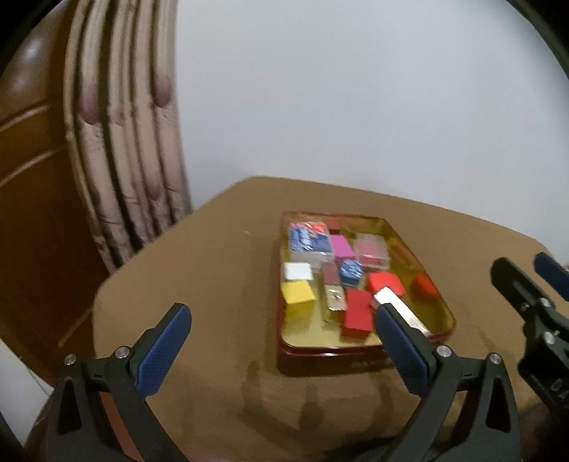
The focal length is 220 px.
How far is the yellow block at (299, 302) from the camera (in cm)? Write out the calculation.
Physical size ≈ 4.1 cm
Edge pixels: (297, 280), (301, 318)
Size in pixels = sqrt((301 - 297)^2 + (318 - 280)^2) = 38 px
Depth = focal length * physical size / size in pixels = 220 * 4.1 / 38 = 23.7 cm
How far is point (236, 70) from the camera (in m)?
0.52
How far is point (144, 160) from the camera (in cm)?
60.9
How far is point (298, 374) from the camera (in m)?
0.17
